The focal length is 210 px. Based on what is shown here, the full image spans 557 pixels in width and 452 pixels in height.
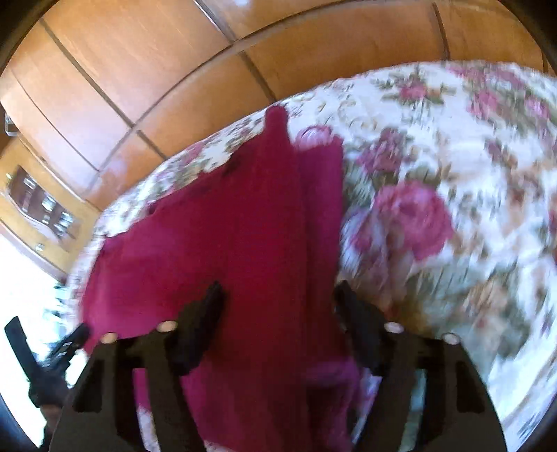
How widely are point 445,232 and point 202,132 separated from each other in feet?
1.794

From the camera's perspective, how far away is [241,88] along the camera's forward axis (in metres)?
0.372

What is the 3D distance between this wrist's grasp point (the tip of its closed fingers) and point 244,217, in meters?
0.058

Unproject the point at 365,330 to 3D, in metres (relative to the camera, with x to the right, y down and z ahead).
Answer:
(0.034, 0.038, 0.073)

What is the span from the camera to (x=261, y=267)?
4.87 inches

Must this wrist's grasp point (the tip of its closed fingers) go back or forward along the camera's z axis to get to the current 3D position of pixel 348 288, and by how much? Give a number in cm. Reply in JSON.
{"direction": "back", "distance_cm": 3.4}

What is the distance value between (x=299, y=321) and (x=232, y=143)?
0.893 feet

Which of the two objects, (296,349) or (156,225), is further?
(156,225)

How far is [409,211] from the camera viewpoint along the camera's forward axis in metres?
0.110

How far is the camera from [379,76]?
8.33 inches

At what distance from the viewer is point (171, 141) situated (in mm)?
510

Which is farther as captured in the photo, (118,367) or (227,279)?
(227,279)

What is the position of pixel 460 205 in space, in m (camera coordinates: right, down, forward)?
(0.108, -0.017, 0.093)

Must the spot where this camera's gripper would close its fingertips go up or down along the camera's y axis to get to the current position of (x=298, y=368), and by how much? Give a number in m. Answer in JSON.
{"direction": "down", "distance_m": 0.027}

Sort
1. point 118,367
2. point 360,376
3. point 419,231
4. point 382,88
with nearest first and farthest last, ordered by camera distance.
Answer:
point 118,367 < point 360,376 < point 419,231 < point 382,88

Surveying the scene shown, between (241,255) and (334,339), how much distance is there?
7.6 centimetres

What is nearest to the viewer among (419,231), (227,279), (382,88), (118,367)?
(118,367)

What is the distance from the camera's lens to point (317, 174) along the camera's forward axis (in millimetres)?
148

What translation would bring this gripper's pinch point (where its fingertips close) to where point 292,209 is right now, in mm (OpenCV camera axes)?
(8, -51, 3)

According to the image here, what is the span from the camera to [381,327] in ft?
0.238

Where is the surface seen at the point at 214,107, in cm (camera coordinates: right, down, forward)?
(-14.7, -29.0, 41.7)

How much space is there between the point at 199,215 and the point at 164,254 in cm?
5.1

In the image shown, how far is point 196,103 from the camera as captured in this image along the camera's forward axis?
1.334ft

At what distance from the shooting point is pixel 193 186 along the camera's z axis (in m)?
0.207

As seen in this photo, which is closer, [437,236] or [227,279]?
[437,236]

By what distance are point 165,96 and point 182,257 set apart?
1.506 ft
